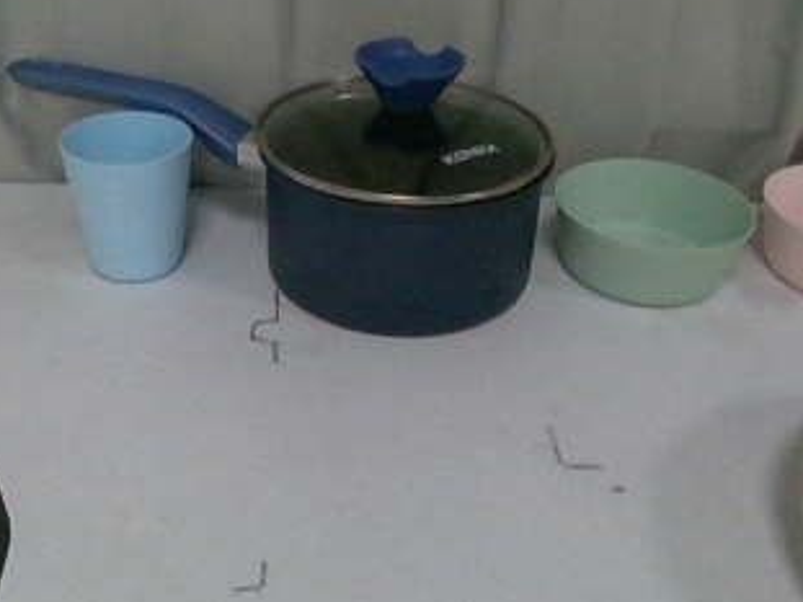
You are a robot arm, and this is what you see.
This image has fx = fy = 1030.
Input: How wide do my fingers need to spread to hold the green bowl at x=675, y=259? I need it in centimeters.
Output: 11.3 cm
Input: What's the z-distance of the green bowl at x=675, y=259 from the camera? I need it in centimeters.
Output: 58.4 cm
